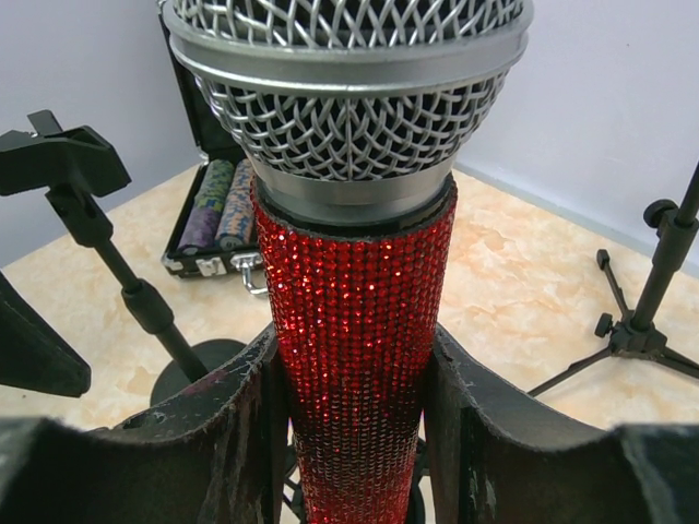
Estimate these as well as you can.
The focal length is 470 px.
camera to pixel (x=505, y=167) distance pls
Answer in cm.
That's 61.5 centimeters.
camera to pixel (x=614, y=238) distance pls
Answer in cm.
That's 51.9 centimeters.
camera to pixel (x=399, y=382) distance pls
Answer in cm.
That's 10.1 centimeters.
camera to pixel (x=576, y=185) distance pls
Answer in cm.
That's 54.7 centimeters.
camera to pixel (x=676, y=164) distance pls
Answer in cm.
That's 44.3 centimeters.
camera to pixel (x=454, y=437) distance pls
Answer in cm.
That's 8.4 centimeters.
